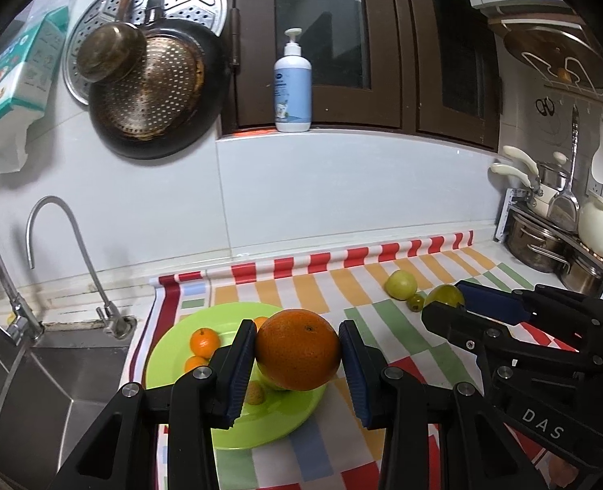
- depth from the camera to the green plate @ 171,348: 27.2 centimetres
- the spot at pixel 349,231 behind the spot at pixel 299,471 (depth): 31.5 centimetres
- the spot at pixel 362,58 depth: 39.2 centimetres
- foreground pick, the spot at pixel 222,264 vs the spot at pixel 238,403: the spot at pixel 238,403
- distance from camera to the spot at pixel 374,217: 47.2 centimetres
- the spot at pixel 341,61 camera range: 39.1 centimetres
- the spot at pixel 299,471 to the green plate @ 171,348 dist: 21.8 centimetres
